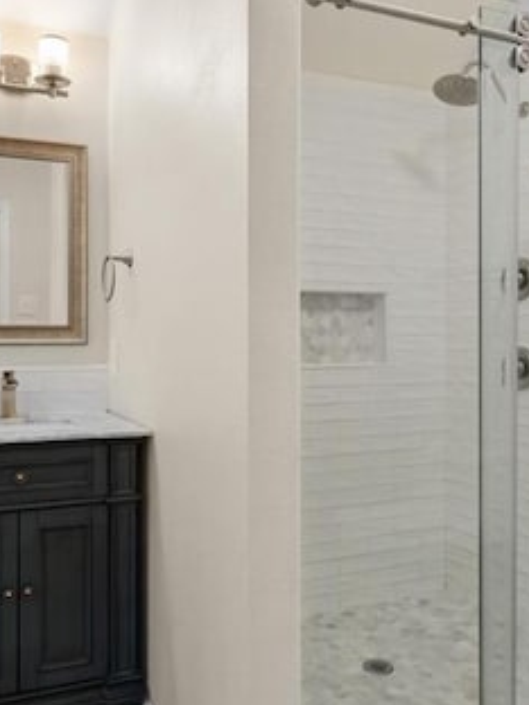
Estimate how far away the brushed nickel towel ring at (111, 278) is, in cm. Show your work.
Endpoints: (132, 254), (103, 299)
Actual size ≈ 20.9 cm
Size in pixels = √((132 - 103)² + (299 - 254)²) = 54 px
Focal length ≈ 650 px
Distance from the camera = focal length · actual size / size in pixels = 650 · 20.9 / 54 = 251.6 cm
